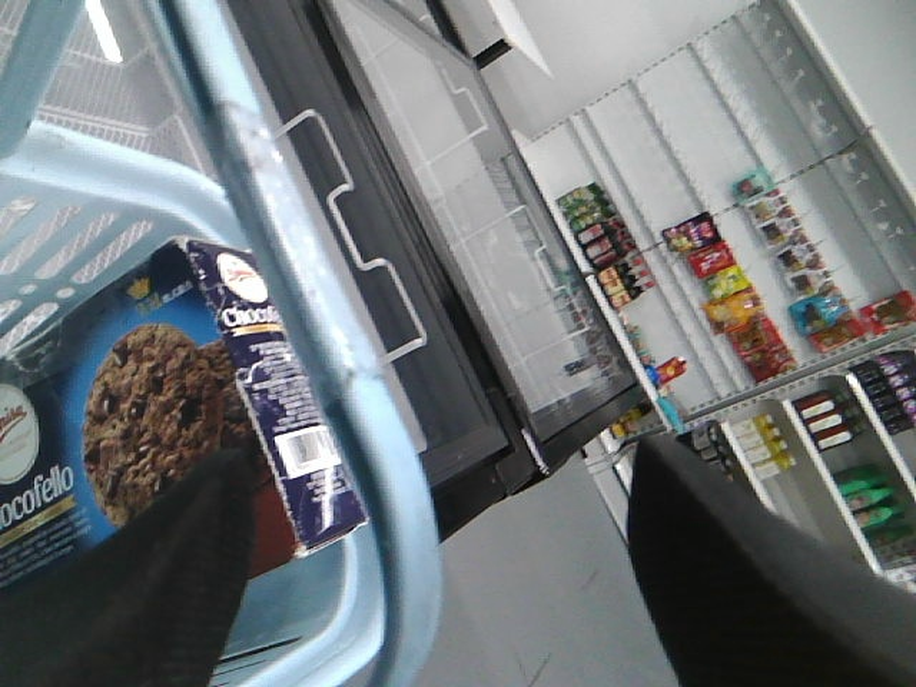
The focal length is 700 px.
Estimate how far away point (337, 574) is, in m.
0.26
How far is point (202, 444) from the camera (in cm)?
24.7
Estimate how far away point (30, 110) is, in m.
0.20
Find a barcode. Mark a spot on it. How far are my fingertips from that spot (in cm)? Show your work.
Where the fingertips would meet: at (441, 488), depth ~ 12.0 cm
Barcode: at (307, 451), depth ~ 24.8 cm
Ahead = object depth - fingertip depth = 24.8 - 12.0 = 12.8 cm
Right of the fingertips ~ -4.7 cm
Down from the fingertips ~ 1.9 cm
Distance = sqrt(ahead**2 + right**2 + down**2) = sqrt(12.8**2 + (-4.7)**2 + 1.9**2) = 13.8 cm
